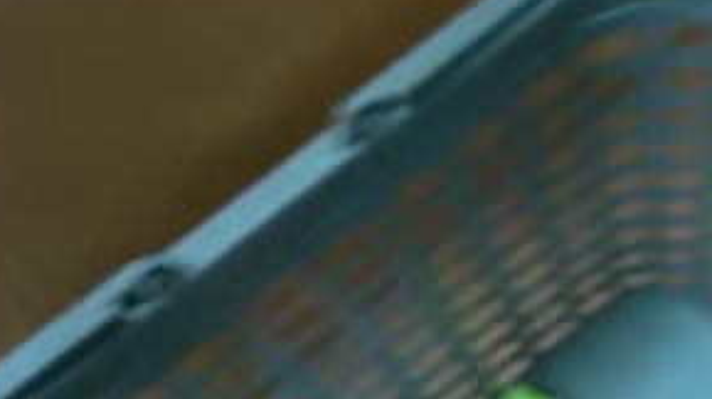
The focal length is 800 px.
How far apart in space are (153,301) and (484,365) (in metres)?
0.217

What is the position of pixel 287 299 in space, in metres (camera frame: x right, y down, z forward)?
(-0.026, 0.039, 0.316)

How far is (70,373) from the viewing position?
0.277 m

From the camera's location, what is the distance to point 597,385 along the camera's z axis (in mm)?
473

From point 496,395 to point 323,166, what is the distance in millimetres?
241

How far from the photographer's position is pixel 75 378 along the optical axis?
11.00 inches

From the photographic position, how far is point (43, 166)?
35.9cm

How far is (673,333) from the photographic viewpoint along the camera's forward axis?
0.468 meters

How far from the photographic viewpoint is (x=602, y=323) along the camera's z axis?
479 millimetres

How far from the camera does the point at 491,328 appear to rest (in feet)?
1.355

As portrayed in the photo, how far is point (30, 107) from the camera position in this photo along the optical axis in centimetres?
34.3

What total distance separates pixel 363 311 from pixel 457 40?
0.400 feet

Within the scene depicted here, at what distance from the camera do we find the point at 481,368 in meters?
0.436

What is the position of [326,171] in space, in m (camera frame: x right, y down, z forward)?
(-0.009, -0.009, 0.285)

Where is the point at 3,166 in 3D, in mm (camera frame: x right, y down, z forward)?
(-140, -12, 350)
